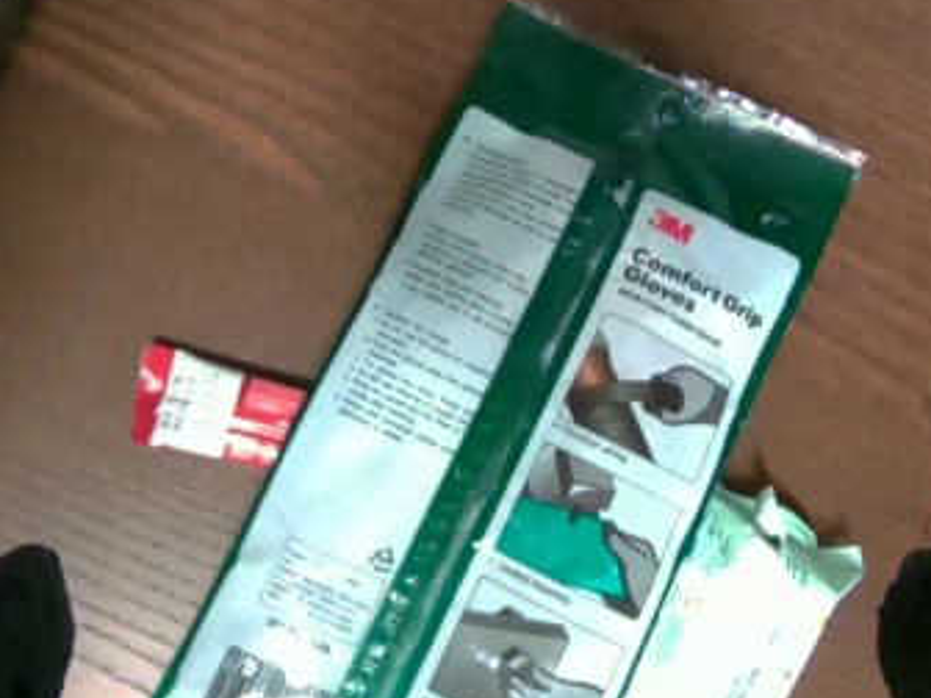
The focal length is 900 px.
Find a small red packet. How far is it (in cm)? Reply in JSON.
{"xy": [220, 408], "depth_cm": 30.9}
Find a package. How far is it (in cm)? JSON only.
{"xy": [558, 347], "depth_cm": 29.9}
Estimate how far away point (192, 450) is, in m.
0.307
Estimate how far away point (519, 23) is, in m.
0.328
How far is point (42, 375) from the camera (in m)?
0.306
